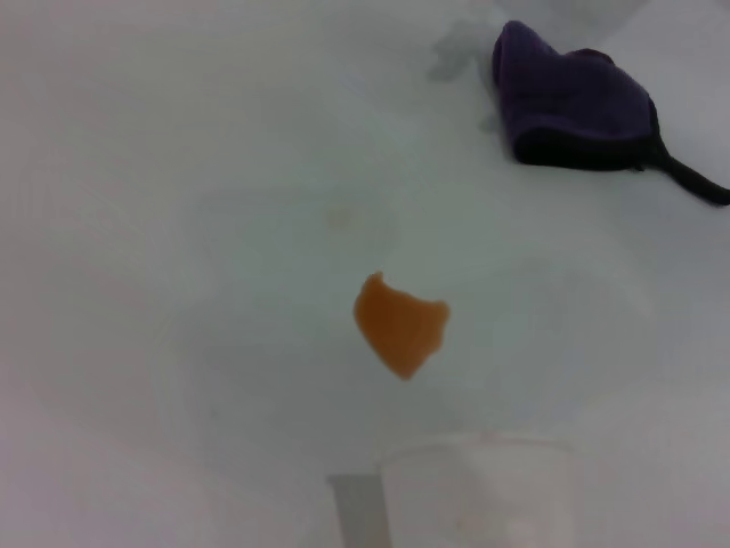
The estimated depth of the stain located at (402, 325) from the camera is 329 millimetres.
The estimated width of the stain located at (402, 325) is 44 millimetres.
